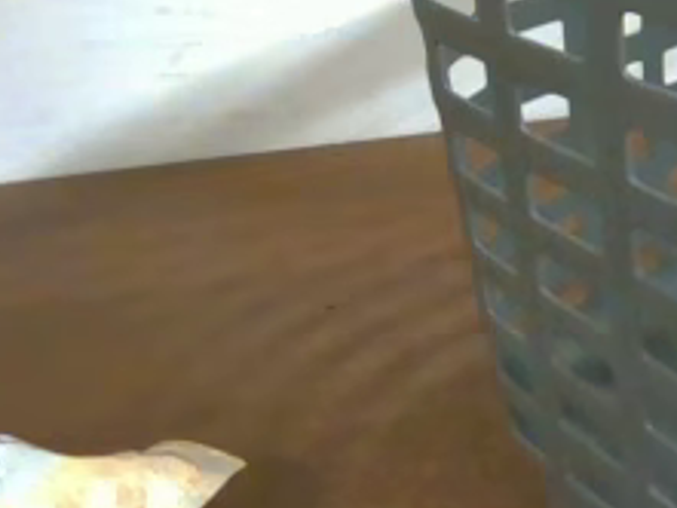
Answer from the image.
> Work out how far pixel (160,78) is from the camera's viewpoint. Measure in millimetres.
about 616 millimetres
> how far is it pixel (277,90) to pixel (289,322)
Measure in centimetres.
about 20.4 centimetres
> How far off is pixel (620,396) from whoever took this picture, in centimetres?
about 23.2 centimetres
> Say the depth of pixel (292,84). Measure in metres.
about 0.618 metres
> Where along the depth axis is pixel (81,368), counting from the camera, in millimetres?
about 453 millimetres
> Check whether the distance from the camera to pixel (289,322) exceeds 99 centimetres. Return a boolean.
false
